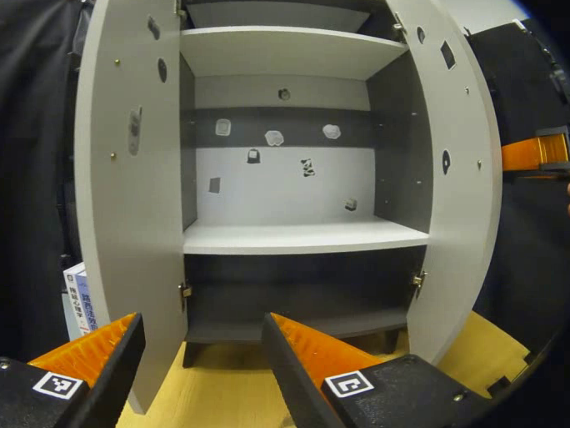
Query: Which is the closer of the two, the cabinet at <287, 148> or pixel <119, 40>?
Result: pixel <119, 40>
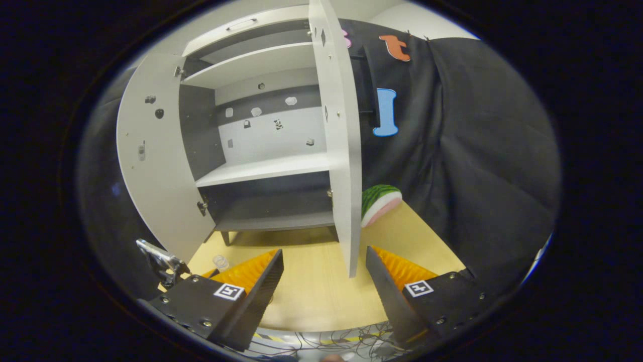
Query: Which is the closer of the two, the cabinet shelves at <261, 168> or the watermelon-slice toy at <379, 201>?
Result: the cabinet shelves
